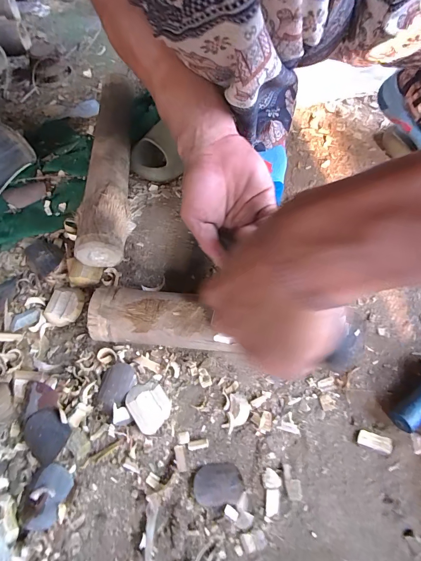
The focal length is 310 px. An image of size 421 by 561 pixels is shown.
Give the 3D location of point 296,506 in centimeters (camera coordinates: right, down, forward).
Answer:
(9.1, 24.0, 33.1)

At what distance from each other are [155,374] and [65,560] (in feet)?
0.652

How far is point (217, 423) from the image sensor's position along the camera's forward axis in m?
0.371

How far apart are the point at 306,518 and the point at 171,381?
20.3 cm

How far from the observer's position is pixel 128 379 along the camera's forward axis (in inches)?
15.14

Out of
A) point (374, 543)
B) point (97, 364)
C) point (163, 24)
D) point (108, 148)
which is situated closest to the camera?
point (163, 24)

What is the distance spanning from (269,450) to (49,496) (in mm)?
240

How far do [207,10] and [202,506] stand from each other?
419 mm

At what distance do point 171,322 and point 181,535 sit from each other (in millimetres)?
223

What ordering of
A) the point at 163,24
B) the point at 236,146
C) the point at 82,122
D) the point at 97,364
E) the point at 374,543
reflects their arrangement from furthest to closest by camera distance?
1. the point at 82,122
2. the point at 97,364
3. the point at 374,543
4. the point at 236,146
5. the point at 163,24

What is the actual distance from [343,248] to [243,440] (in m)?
0.305

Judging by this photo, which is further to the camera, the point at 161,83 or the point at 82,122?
the point at 82,122

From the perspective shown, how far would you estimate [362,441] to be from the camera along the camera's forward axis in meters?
0.349

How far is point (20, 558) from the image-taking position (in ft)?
1.030

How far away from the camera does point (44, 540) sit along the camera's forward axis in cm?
32.2

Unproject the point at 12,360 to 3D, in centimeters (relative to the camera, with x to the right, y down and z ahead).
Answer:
(-25.1, 10.2, 39.6)

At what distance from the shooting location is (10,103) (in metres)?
0.684

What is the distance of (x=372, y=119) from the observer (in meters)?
0.620

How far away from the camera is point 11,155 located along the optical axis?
49.8cm

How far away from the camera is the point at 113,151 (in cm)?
48.9

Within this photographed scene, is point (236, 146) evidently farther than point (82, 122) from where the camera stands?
No

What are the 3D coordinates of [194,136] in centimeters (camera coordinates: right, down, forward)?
(-1.4, -13.1, 28.3)

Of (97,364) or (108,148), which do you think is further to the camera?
(108,148)
